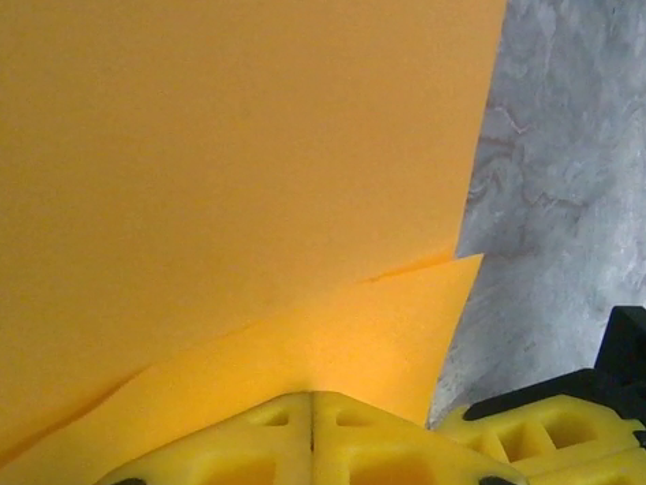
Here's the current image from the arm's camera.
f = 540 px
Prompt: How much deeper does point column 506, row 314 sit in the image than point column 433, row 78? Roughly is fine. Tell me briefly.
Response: Estimated 7 centimeters.

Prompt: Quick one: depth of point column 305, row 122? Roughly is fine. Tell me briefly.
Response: Maybe 8 centimeters.

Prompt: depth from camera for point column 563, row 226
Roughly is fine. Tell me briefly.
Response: About 19 centimeters.

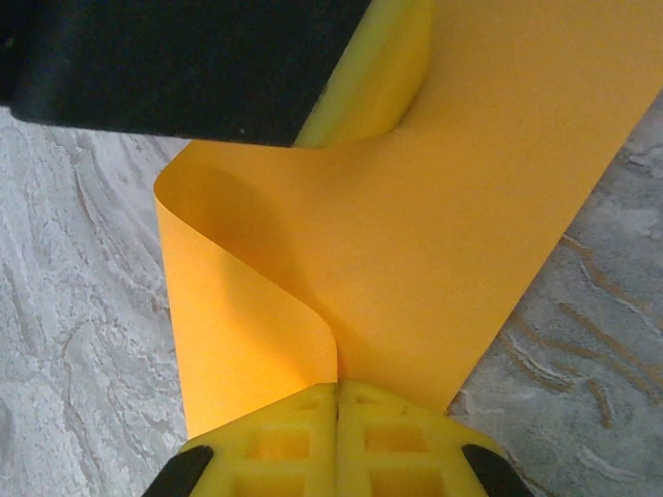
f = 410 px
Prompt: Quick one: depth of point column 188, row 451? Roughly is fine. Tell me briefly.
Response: Maybe 6 centimeters.

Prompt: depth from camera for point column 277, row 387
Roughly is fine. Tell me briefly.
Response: About 10 centimeters.

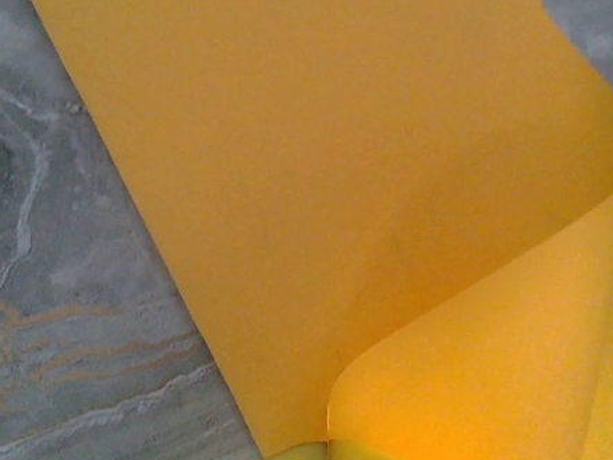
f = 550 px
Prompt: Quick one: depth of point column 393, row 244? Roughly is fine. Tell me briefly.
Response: Maybe 10 centimeters.

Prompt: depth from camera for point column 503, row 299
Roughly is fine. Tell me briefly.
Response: About 10 centimeters.

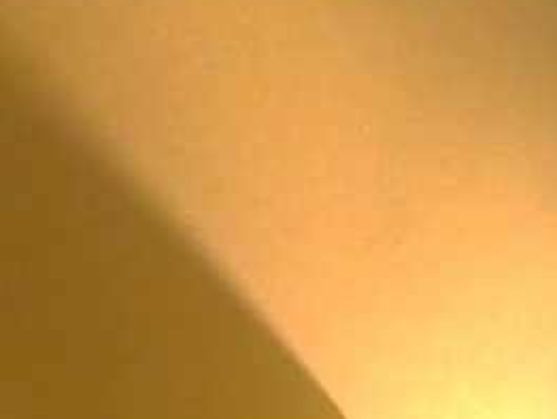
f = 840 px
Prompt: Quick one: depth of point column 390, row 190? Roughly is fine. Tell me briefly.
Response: Maybe 10 centimeters.

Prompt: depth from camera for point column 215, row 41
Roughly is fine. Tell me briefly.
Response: About 8 centimeters.

